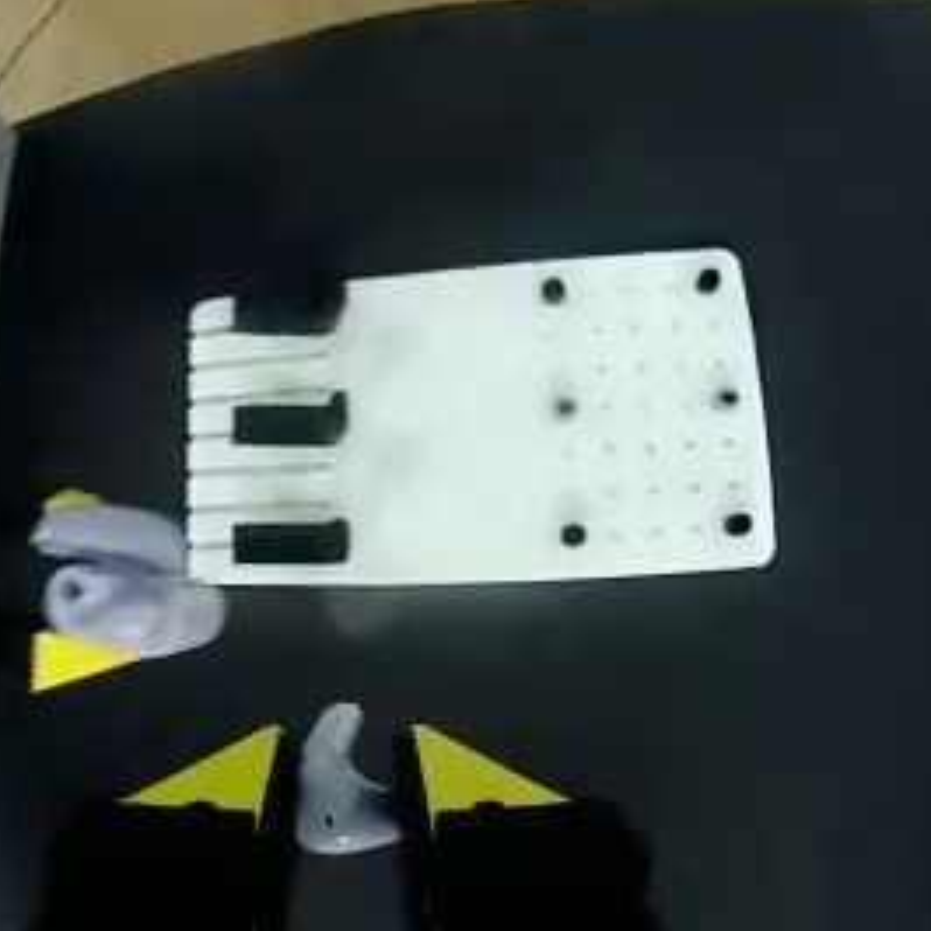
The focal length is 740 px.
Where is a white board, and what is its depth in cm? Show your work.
Pixel: (554, 414)
Edge pixels: (462, 270), (484, 581)
Size in pixels = √((484 − 462)² + (581 − 270)²) = 312 px
Physical size ≈ 15.6 cm
Distance = focal length × physical size ÷ size in pixels = 740 × 15.6 ÷ 312 = 37.0 cm
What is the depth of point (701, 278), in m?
0.33
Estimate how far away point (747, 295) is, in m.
0.33
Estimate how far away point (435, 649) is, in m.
0.35
